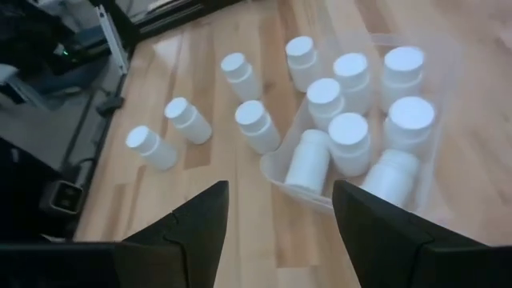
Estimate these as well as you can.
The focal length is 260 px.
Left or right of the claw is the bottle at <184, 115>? left
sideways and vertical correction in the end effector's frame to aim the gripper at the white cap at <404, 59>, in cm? right: 13.8, then up: 4.6
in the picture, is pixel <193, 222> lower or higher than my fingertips lower
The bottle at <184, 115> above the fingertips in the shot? yes
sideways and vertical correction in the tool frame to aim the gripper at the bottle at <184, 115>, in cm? left: 11.0, then down: 3.0
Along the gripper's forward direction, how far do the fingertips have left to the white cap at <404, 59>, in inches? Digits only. 7.0
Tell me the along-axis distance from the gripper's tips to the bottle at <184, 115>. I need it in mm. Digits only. 248
